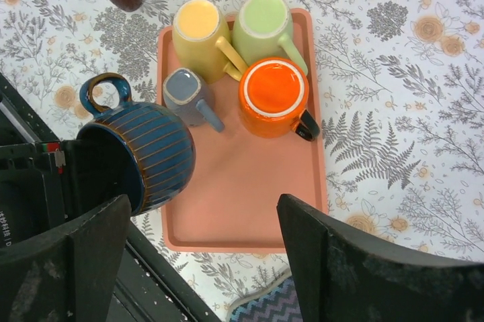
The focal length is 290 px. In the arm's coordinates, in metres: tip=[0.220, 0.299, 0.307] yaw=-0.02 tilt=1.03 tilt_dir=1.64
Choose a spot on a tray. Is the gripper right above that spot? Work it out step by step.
Tray: pixel (220, 215)
Going straight down, the gripper lands at: (232, 204)
Offset right in the image ≈ -0.017 m
Offset up in the image ≈ -0.015 m
Image right, in the arm's axes = (cos(yaw), sin(yaw)) = (cos(-0.02), sin(-0.02)) = (1.000, -0.020)
Image up, in the arm's axes = (-sin(yaw), cos(yaw)) = (0.020, 1.000)
Move = offset right · image right + offset up · image up = -0.017 · (1.000, -0.020) + (-0.015) · (0.020, 1.000) = (-0.017, -0.015) m
Goal = tip + move = (0.220, 0.299) + (-0.017, -0.015) = (0.203, 0.284) m
Length of the move = √((-0.017)² + (-0.015)²) = 0.023 m
Lined up (within 0.02 m)? 0.023 ≥ 0.02, so no
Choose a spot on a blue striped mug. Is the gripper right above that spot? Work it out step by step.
Blue striped mug: pixel (142, 129)
Going straight down, the gripper lands at: (232, 204)
Offset right in the image ≈ -0.048 m
Offset up in the image ≈ 0.049 m
Image right, in the arm's axes = (cos(yaw), sin(yaw)) = (cos(-0.02), sin(-0.02)) = (1.000, -0.020)
Image up, in the arm's axes = (-sin(yaw), cos(yaw)) = (0.020, 1.000)
Move = offset right · image right + offset up · image up = -0.048 · (1.000, -0.020) + 0.049 · (0.020, 1.000) = (-0.047, 0.050) m
Goal = tip + move = (0.220, 0.299) + (-0.047, 0.050) = (0.173, 0.349) m
Length of the move = √((-0.047)² + 0.050²) = 0.069 m
Lined up (within 0.02 m)? 0.069 ≥ 0.02, so no
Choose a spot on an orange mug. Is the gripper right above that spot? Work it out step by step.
Orange mug: pixel (274, 84)
Going straight down, the gripper lands at: (232, 204)
Offset right in the image ≈ 0.057 m
Offset up in the image ≈ 0.141 m
Image right, in the arm's axes = (cos(yaw), sin(yaw)) = (cos(-0.02), sin(-0.02)) = (1.000, -0.020)
Image up, in the arm's axes = (-sin(yaw), cos(yaw)) = (0.020, 1.000)
Move = offset right · image right + offset up · image up = 0.057 · (1.000, -0.020) + 0.141 · (0.020, 1.000) = (0.060, 0.140) m
Goal = tip + move = (0.220, 0.299) + (0.060, 0.140) = (0.280, 0.439) m
Length of the move = √(0.060² + 0.140²) = 0.152 m
Lined up (within 0.02 m)? 0.152 ≥ 0.02, so no
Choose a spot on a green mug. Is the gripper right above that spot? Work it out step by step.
Green mug: pixel (262, 31)
Going straight down, the gripper lands at: (232, 204)
Offset right in the image ≈ 0.044 m
Offset up in the image ≈ 0.196 m
Image right, in the arm's axes = (cos(yaw), sin(yaw)) = (cos(-0.02), sin(-0.02)) = (1.000, -0.020)
Image up, in the arm's axes = (-sin(yaw), cos(yaw)) = (0.020, 1.000)
Move = offset right · image right + offset up · image up = 0.044 · (1.000, -0.020) + 0.196 · (0.020, 1.000) = (0.048, 0.195) m
Goal = tip + move = (0.220, 0.299) + (0.048, 0.195) = (0.268, 0.494) m
Length of the move = √(0.048² + 0.195²) = 0.201 m
Lined up (within 0.02 m)? 0.201 ≥ 0.02, so no
